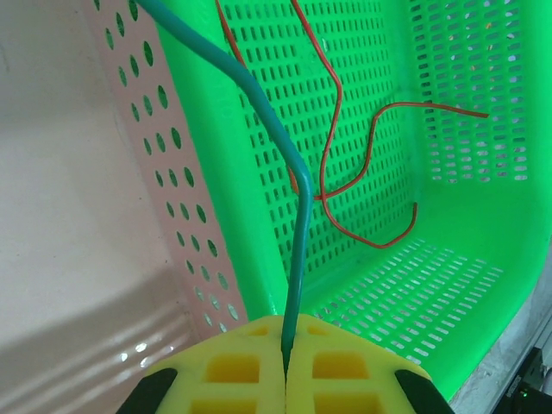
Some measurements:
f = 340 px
> what depth is the spot at pixel [483, 36] at
(in centimeters) Roughly is fine. Answer in JSON.
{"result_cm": 23}
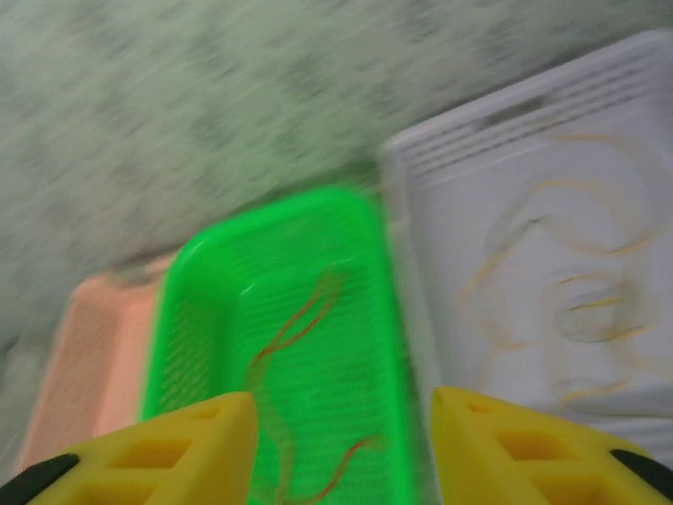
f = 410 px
> what depth is the spot at pixel [558, 55] at
(in centimeters) Roughly is fine. Answer in JSON.
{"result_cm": 41}
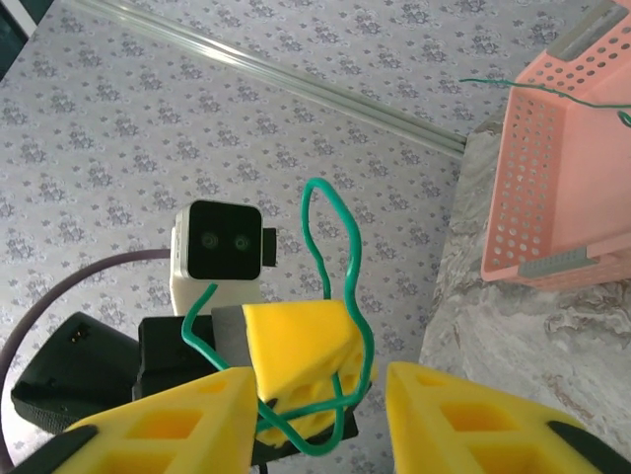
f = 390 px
> what depth is the spot at pixel [146, 207] at
(in centimeters) Roughly is fine. Answer in JSON.
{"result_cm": 75}
